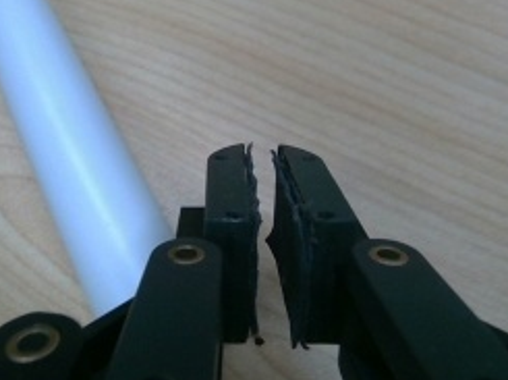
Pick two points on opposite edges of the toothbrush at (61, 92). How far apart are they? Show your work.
True size ≈ 2.4 cm
Opposite edges: (13, 114), (89, 81)
Size in the image = √((89 − 13)² + (114 − 81)²) = 83 px
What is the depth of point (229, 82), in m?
0.148
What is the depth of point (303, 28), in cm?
15.8
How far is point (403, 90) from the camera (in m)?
0.147
